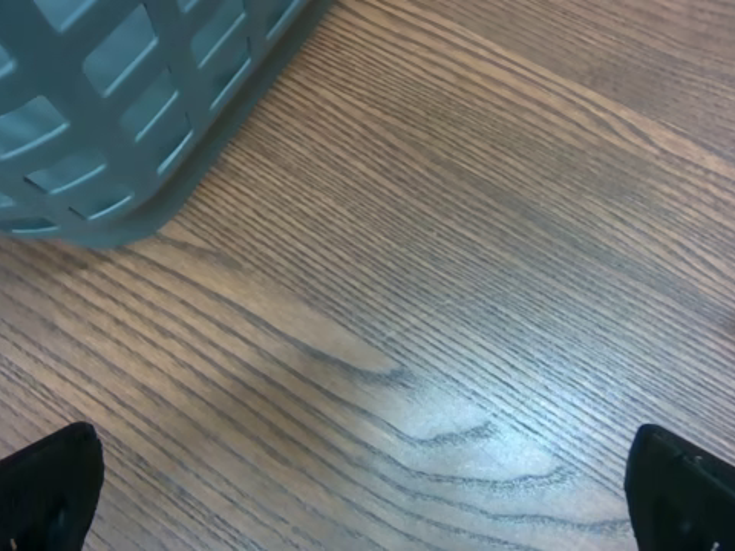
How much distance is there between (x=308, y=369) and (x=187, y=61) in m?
0.11

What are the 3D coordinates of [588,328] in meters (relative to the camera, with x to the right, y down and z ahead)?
(0.089, 0.021, 0.201)

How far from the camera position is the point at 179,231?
0.21 m

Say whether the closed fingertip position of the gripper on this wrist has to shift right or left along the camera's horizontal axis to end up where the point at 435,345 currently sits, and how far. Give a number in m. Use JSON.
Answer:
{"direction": "right", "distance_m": 0.030}

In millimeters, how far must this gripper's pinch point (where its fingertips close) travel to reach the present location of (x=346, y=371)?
98

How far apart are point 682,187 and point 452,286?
0.12 metres

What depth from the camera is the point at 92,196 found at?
5.78 inches

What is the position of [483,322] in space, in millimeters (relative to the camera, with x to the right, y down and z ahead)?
(46, 19, 201)

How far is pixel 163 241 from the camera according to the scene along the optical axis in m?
0.21

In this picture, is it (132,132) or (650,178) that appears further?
(650,178)

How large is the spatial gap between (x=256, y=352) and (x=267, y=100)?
0.390 ft

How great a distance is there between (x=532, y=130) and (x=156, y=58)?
0.17 metres

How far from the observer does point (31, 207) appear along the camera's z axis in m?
0.14

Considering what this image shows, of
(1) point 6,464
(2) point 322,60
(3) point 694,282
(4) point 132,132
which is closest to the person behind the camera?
(1) point 6,464

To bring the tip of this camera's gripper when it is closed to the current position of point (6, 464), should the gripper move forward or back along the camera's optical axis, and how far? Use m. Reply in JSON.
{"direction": "back", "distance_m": 0.021}

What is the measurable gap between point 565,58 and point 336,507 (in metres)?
0.23

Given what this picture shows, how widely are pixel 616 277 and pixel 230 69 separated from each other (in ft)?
0.56

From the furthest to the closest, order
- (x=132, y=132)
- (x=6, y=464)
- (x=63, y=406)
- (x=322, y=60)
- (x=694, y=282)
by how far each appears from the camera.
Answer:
(x=322, y=60) > (x=694, y=282) > (x=63, y=406) > (x=132, y=132) > (x=6, y=464)

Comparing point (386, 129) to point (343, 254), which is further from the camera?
point (386, 129)

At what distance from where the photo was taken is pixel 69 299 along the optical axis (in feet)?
0.66

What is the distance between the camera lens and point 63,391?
0.619ft

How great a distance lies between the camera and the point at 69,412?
0.611ft

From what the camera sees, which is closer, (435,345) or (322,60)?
(435,345)

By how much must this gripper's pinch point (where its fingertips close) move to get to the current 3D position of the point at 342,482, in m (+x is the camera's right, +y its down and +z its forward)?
(-0.006, 0.042, 0.085)

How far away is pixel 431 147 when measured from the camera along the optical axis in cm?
22.6

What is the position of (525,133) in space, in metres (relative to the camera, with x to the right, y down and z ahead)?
(0.073, -0.065, 0.229)

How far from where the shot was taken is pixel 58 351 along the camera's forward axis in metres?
0.19
